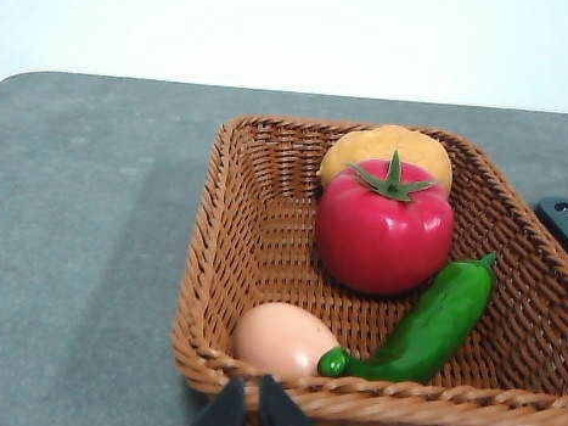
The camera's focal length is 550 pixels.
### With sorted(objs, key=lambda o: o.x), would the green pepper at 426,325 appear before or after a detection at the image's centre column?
after

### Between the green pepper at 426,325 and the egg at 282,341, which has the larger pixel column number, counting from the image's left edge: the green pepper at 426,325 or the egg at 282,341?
the green pepper

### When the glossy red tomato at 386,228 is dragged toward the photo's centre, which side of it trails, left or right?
right

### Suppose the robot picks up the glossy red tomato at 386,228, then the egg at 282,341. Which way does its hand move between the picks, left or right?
left

